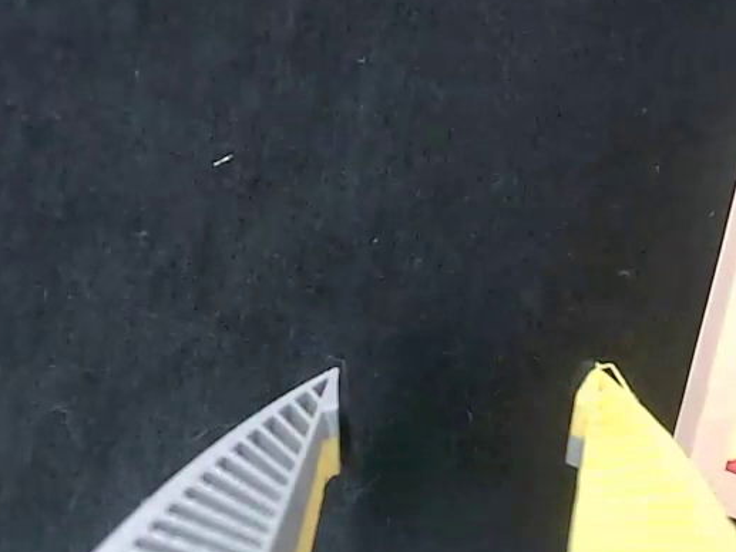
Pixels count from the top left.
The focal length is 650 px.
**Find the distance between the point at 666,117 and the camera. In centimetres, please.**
Around 16.1 cm.

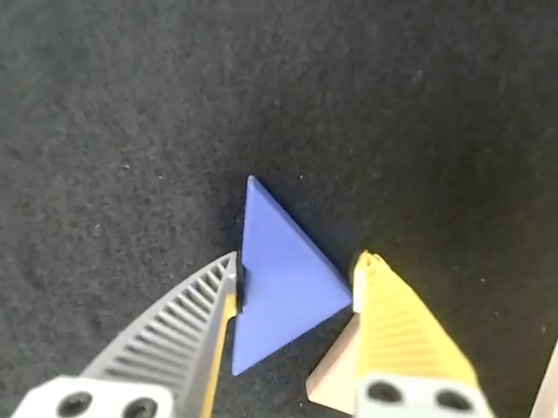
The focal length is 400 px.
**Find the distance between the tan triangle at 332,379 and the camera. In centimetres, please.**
Around 12.5 cm.

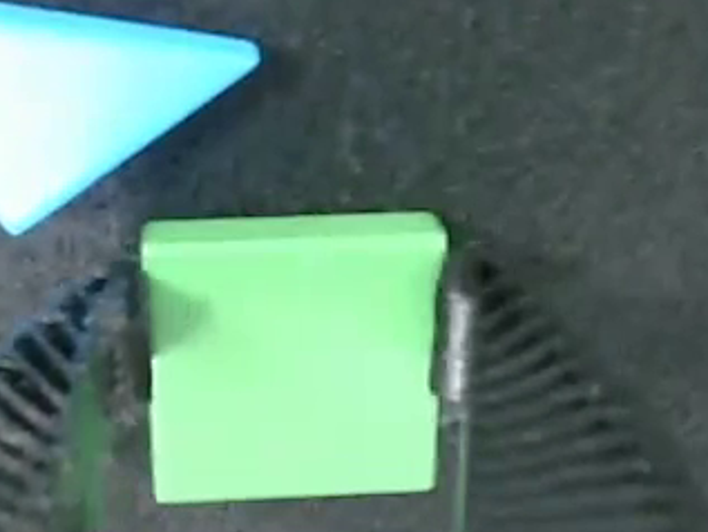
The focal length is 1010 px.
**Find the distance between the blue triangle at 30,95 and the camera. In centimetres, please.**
Around 10.3 cm.

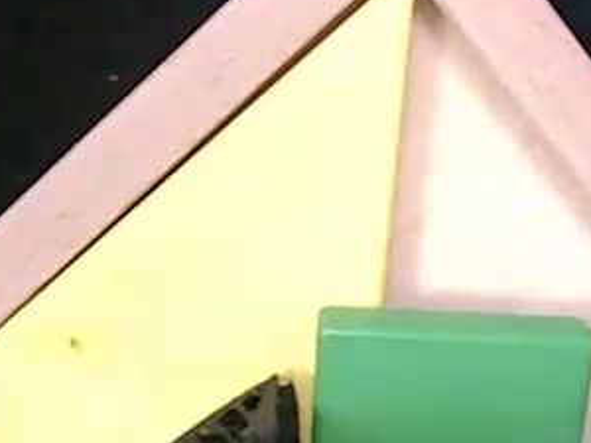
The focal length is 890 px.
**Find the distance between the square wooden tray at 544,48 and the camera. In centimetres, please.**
Around 11.7 cm.

